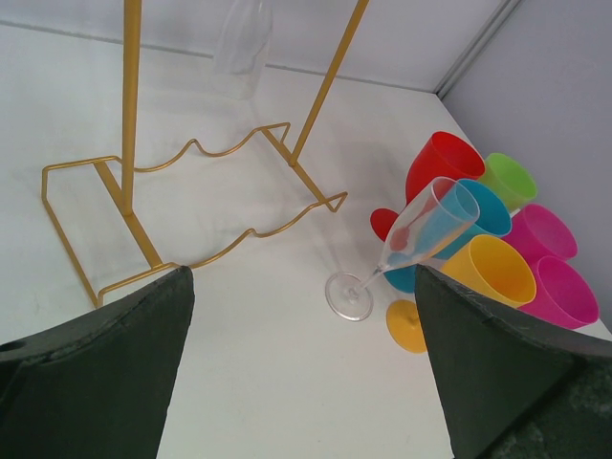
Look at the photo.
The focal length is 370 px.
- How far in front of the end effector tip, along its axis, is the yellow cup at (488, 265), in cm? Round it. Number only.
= 16
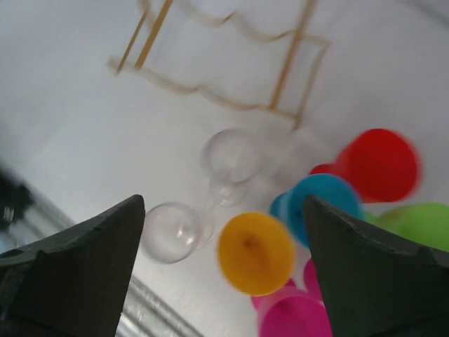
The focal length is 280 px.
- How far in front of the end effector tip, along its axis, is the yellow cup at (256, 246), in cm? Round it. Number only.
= 6
